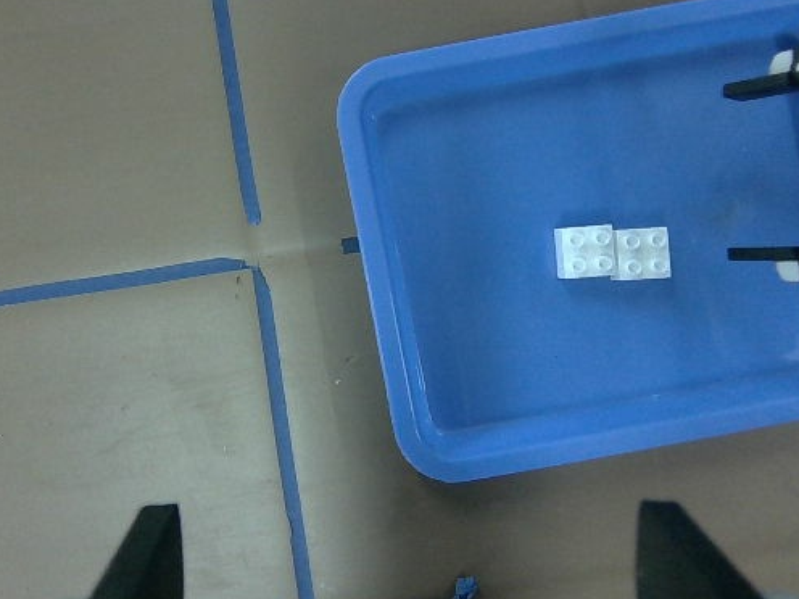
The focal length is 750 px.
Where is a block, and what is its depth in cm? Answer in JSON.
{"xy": [585, 255], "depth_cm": 47.0}
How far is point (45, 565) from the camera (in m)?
0.490
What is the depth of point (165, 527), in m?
0.134
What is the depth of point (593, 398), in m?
0.486
